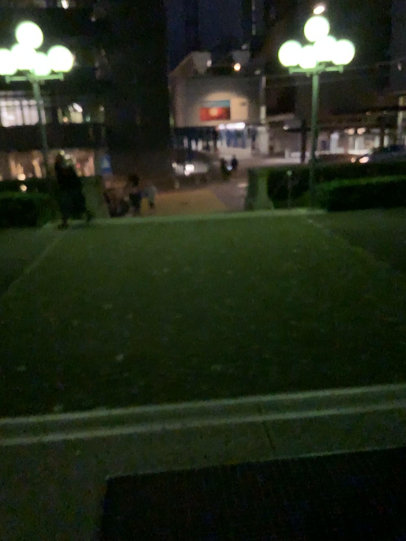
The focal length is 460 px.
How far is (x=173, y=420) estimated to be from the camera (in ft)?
8.19

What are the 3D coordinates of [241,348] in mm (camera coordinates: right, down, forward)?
(357, 771, 4203)

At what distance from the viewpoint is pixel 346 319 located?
472cm

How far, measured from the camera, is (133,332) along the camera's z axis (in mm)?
4648

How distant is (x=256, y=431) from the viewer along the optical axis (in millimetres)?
2375

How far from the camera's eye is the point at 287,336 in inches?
173

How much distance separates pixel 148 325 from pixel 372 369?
2236 mm

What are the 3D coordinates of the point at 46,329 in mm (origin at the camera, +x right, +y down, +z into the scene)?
(-1602, 671, 4723)

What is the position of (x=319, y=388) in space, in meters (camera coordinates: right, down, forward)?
(0.87, 0.92, 3.41)

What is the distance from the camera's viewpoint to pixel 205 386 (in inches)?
141

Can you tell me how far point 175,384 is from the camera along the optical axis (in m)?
3.63

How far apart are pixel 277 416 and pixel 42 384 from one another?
2.05 m

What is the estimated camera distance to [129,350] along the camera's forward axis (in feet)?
14.0

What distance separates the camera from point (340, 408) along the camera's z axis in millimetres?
2572
